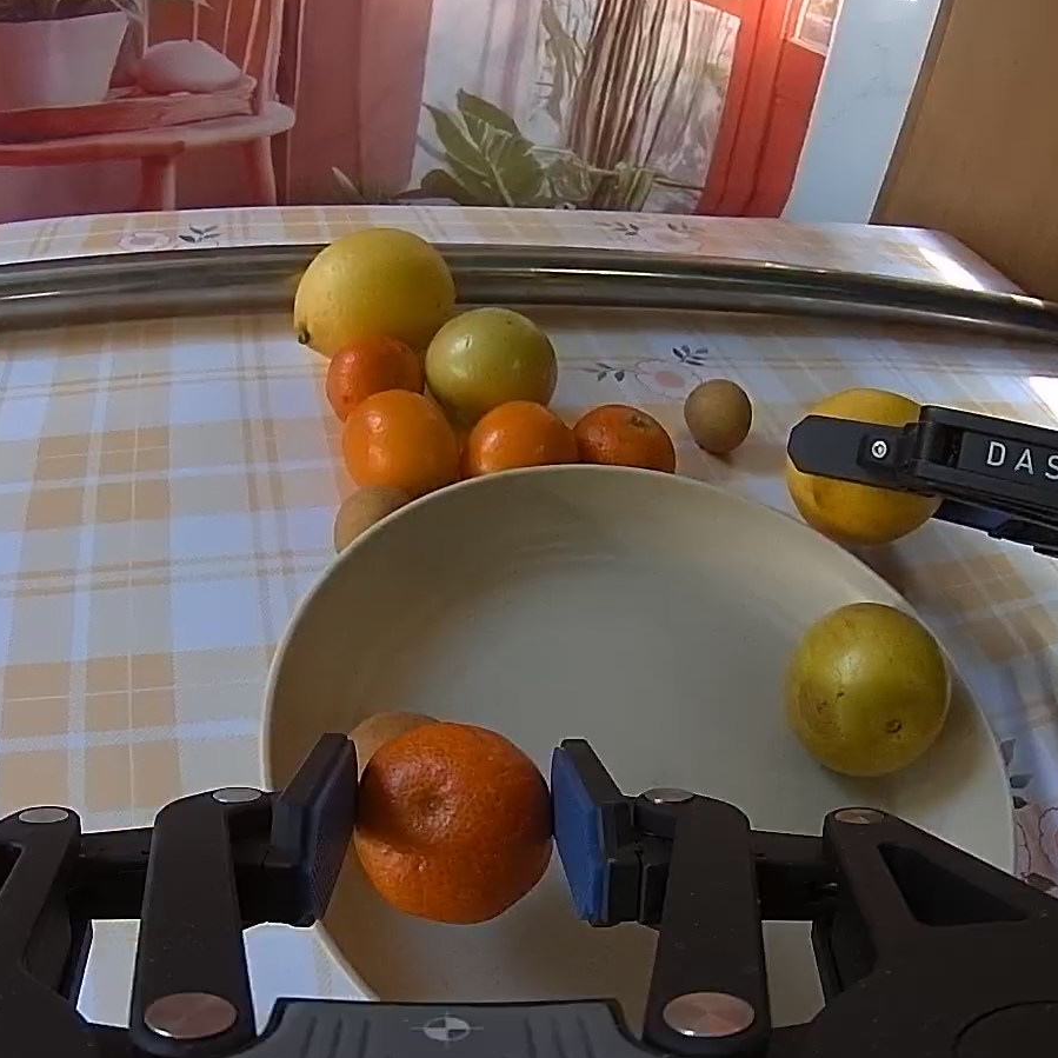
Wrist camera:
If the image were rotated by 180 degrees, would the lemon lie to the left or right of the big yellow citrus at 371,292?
Left

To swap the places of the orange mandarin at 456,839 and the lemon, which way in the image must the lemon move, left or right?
Left

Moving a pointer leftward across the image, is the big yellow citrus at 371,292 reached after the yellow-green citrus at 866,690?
Yes

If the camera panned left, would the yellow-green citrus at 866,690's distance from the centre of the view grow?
Yes

